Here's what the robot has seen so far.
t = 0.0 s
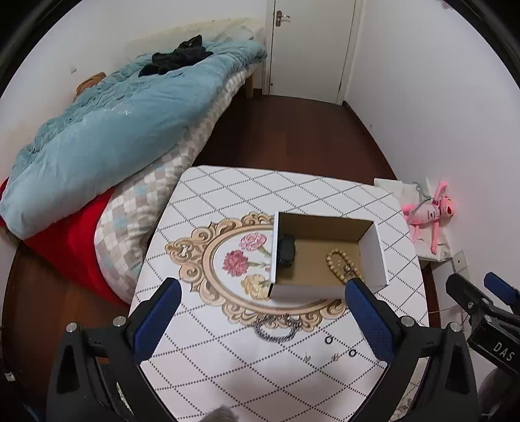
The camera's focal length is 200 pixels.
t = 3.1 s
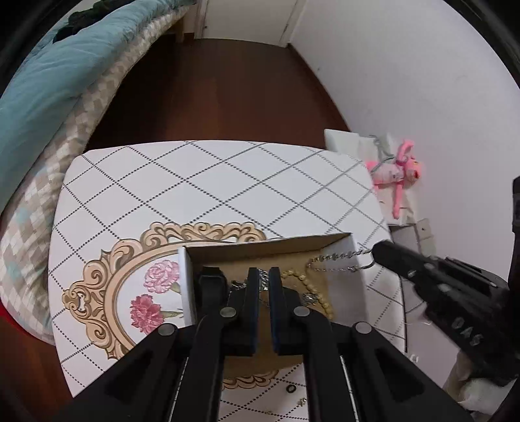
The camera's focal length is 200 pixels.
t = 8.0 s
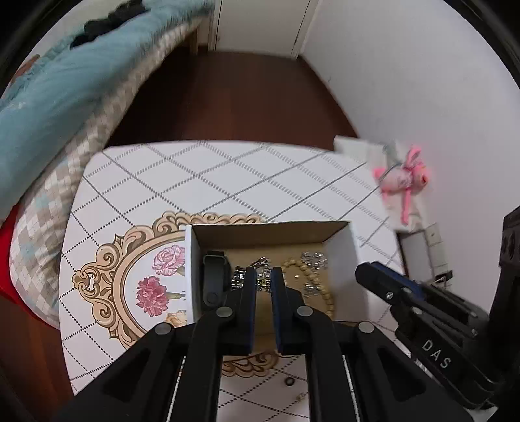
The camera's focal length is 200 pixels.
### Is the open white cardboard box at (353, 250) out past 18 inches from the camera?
no

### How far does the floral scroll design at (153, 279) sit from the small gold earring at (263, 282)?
A string stretched from the small gold earring at (263, 282) to the floral scroll design at (153, 279) would measure 5.3 inches.

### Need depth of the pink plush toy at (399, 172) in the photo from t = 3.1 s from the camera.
The camera sees the pink plush toy at (399, 172) in the photo from t = 3.1 s at a depth of 24.5 inches.

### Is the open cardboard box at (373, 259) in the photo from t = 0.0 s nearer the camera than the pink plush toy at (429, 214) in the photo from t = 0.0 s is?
yes

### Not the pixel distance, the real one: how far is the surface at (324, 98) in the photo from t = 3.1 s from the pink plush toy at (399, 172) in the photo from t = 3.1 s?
The distance from the surface at (324, 98) in the photo from t = 3.1 s to the pink plush toy at (399, 172) in the photo from t = 3.1 s is 32.7 inches.

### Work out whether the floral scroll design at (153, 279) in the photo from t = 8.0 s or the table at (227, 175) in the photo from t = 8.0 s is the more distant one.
Measured from the camera, the farther of the floral scroll design at (153, 279) in the photo from t = 8.0 s and the table at (227, 175) in the photo from t = 8.0 s is the table.

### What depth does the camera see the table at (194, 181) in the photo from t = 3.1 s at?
The range from the camera to the table at (194, 181) in the photo from t = 3.1 s is 9.8 inches.

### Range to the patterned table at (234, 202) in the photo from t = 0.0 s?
From where the picture was taken, the patterned table at (234, 202) in the photo from t = 0.0 s is about 15.9 inches away.

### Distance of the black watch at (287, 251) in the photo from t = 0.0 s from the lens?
The distance between the lens and the black watch at (287, 251) in the photo from t = 0.0 s is 11.1 inches.

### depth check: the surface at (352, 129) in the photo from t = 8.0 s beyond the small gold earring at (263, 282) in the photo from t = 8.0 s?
yes

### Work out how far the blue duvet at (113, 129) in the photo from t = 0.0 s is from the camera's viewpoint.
The range from the camera to the blue duvet at (113, 129) in the photo from t = 0.0 s is 12.3 inches.

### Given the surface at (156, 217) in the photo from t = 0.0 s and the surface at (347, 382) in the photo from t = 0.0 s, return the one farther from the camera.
Checking the surface at (156, 217) in the photo from t = 0.0 s against the surface at (347, 382) in the photo from t = 0.0 s, the farther from the camera turns out to be the surface at (156, 217) in the photo from t = 0.0 s.

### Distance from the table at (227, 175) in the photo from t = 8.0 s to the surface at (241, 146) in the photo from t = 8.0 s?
From the surface at (241, 146) in the photo from t = 8.0 s to the table at (227, 175) in the photo from t = 8.0 s it is 2.6 inches.

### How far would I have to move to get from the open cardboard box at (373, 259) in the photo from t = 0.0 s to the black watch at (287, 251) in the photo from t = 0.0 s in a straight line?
The open cardboard box at (373, 259) in the photo from t = 0.0 s and the black watch at (287, 251) in the photo from t = 0.0 s sit about 5.9 inches from each other.

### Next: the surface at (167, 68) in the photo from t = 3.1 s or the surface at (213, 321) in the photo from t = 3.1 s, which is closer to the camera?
Of the surface at (167, 68) in the photo from t = 3.1 s and the surface at (213, 321) in the photo from t = 3.1 s, the lower depth value goes to the surface at (213, 321) in the photo from t = 3.1 s.

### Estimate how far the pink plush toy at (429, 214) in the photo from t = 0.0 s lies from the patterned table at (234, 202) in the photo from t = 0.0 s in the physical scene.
Taking depth into account, the patterned table at (234, 202) in the photo from t = 0.0 s and the pink plush toy at (429, 214) in the photo from t = 0.0 s are 31.8 inches apart.

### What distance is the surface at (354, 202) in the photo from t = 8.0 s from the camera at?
From where the picture was taken, the surface at (354, 202) in the photo from t = 8.0 s is about 12.4 inches away.

